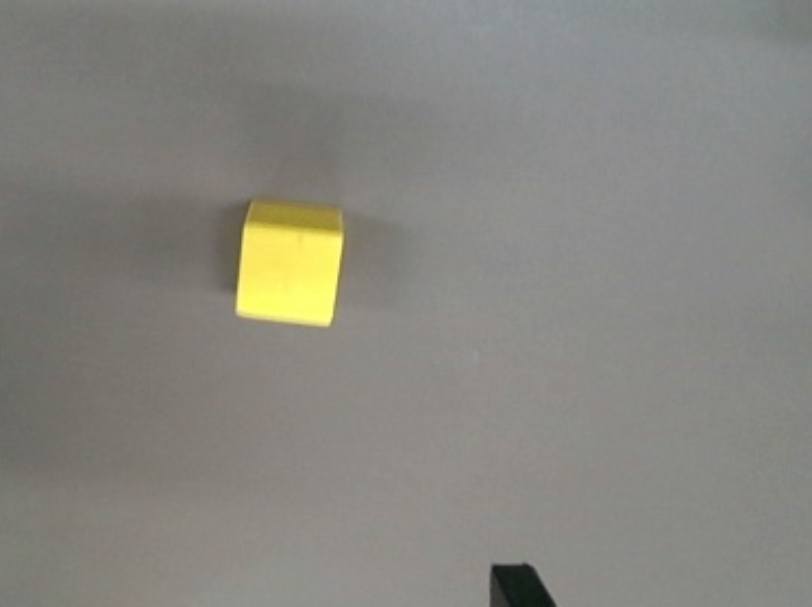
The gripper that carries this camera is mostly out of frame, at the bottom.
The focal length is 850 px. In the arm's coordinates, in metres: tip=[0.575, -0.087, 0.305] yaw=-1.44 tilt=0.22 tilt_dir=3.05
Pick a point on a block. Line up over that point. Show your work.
Block: pixel (288, 264)
Going straight down, the gripper lands at: (298, 214)
Offset right in the image ≈ -0.005 m
Offset up in the image ≈ -0.022 m
Image right, in the arm's axes = (cos(yaw), sin(yaw)) = (cos(-1.44), sin(-1.44)) = (0.130, -0.991)
Image up, in the arm's axes = (-sin(yaw), cos(yaw)) = (0.991, 0.130)
Move = offset right × image right + offset up × image up = -0.005 × (0.130, -0.991) + (-0.022) × (0.991, 0.130) = (-0.022, 0.002) m
Target = tip + move = (0.575, -0.087) + (-0.022, 0.002) = (0.553, -0.085) m
Distance to move = √((-0.022)² + 0.002²) = 0.022 m
Lined up before the move (within 0.02 m)? 0.022 ≥ 0.02, so no
